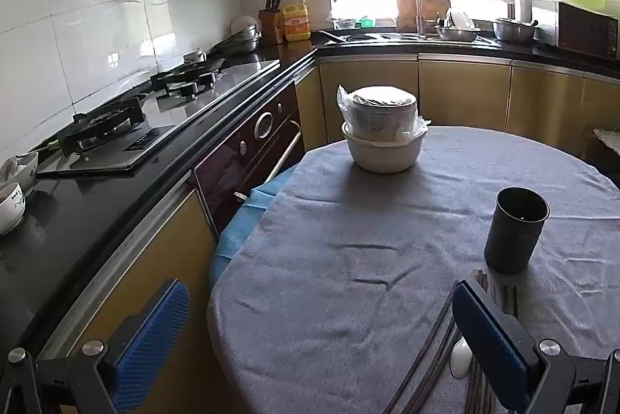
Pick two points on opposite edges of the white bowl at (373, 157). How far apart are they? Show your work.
True size ≈ 15.2 cm
Edge pixels: (348, 147), (419, 152)
Size in the image = √((419 − 348)² + (152 − 147)²) = 71 px
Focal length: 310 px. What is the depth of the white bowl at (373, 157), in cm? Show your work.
Distance = focal length × true size ÷ size in the image = 310 × 15.2 ÷ 71 = 66.4 cm
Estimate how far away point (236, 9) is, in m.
1.588
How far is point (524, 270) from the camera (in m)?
0.381
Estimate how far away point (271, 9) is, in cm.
152.9
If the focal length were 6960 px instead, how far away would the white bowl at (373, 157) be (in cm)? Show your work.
Distance = focal length × true size ÷ size in the image = 6960 × 15.2 ÷ 71 = 1490.0 cm
